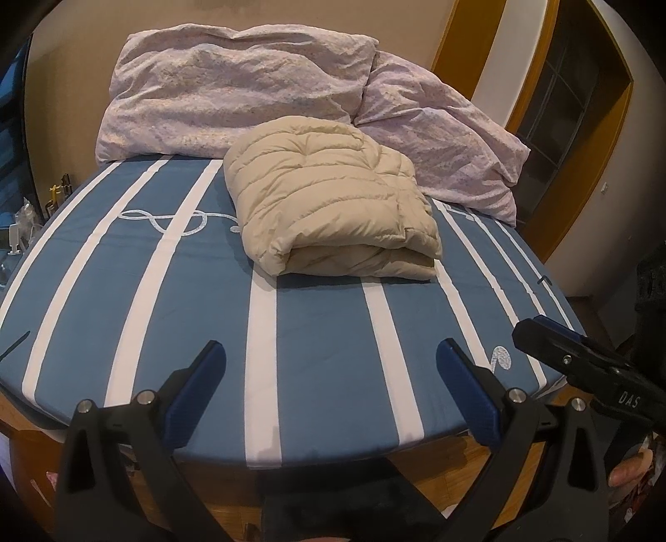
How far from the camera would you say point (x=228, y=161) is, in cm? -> 35.6 centimeters
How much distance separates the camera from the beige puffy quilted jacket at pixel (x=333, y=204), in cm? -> 26.2 centimeters
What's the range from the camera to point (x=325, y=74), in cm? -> 43.8 centimeters
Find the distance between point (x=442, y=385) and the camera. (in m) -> 0.236 meters
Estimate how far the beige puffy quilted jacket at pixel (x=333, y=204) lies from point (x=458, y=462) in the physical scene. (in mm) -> 1113 millimeters
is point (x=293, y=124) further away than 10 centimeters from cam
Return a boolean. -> true
